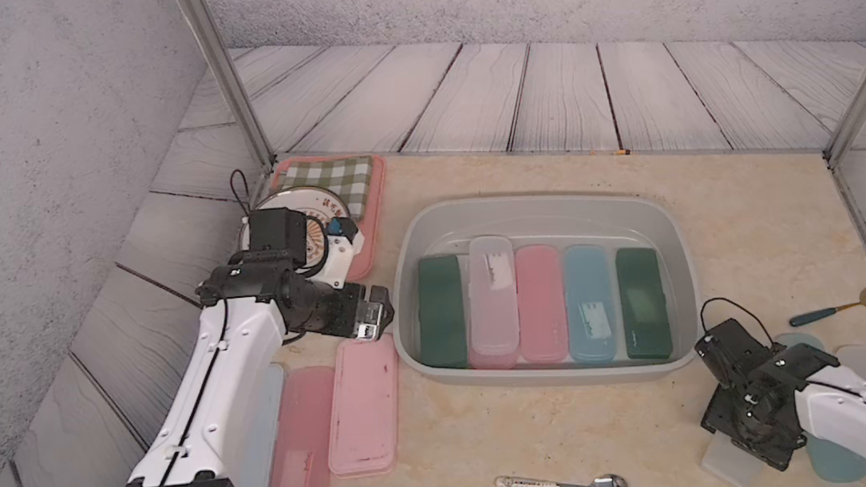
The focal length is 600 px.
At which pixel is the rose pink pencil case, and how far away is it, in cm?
(301, 471), 82.4 cm
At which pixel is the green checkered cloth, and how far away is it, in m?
(346, 176), 1.185 m
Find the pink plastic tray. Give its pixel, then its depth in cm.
(368, 228), 111.0 cm
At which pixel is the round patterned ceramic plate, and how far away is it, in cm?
(316, 205), 112.1 cm
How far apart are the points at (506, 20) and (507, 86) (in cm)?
14.1
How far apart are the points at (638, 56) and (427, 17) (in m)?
0.385
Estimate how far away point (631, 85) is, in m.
1.149
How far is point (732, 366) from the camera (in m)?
0.686
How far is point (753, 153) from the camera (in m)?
1.261
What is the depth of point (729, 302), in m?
0.774
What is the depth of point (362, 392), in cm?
88.5
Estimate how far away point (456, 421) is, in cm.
88.5
